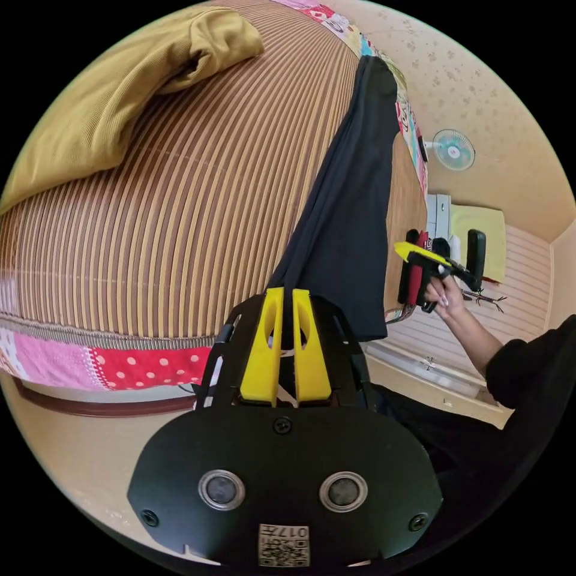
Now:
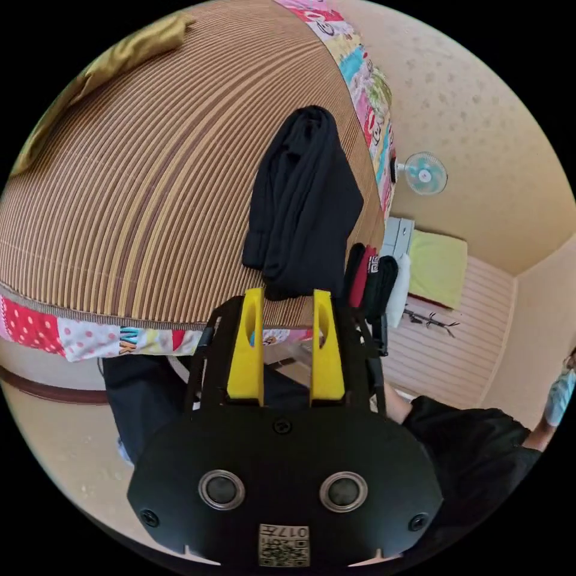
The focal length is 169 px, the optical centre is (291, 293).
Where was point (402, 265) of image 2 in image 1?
[453, 245]
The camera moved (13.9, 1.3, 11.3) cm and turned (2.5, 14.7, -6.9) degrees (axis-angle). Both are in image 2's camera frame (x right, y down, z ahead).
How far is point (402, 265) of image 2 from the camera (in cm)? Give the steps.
Same point in image 1: (453, 245)
Lens distortion: too large to triangulate
Estimated depth ≈ 77.9 cm
